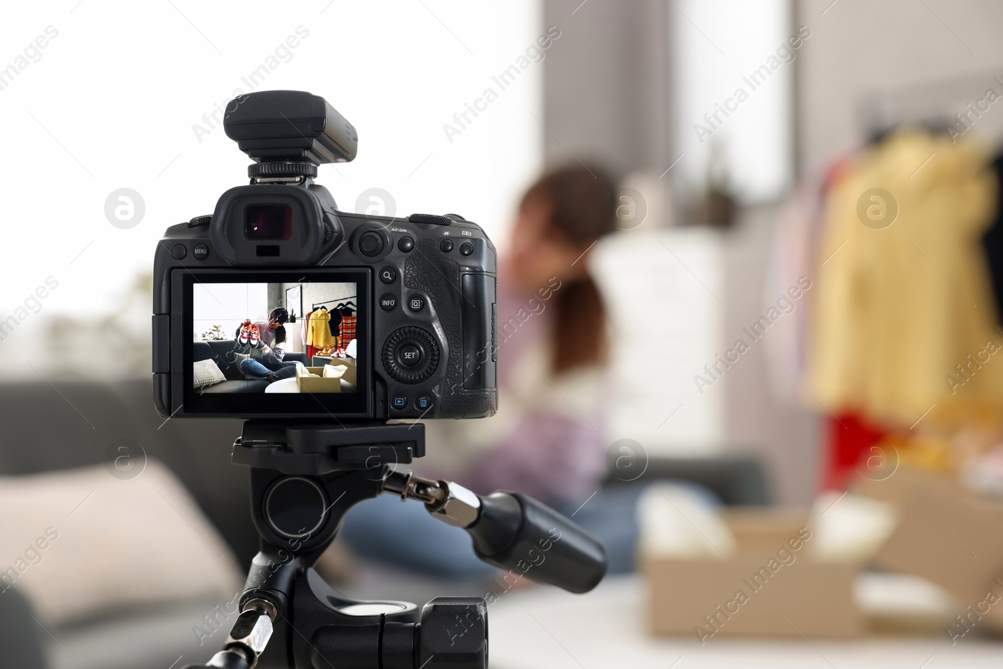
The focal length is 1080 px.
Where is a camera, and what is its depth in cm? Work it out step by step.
Position in the image: (318, 292)
Edges: (168, 229), (496, 364)
Apparent size = √((496 − 168)² + (364 − 229)²) = 355 px
Actual size ≈ 14.2 cm
Depth = focal length × actual size / apparent size = 1080 × 14.2 / 355 = 43.2 cm
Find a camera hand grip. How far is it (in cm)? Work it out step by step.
Position in the image: (536, 543)
Edges: (479, 516), (605, 574)
Apparent size = √((605 − 479)² + (574 − 516)²) = 139 px
Actual size ≈ 5.8 cm
Depth = focal length × actual size / apparent size = 1080 × 5.8 / 139 = 45.1 cm
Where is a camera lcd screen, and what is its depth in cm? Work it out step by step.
Position in the image: (275, 343)
Edges: (185, 337), (367, 343)
Apparent size = √((367 − 185)² + (343 − 337)²) = 182 px
Actual size ≈ 7.3 cm
Depth = focal length × actual size / apparent size = 1080 × 7.3 / 182 = 43.3 cm
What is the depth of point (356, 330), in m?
0.431
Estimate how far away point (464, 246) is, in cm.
43.9
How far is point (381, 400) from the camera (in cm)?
43.4
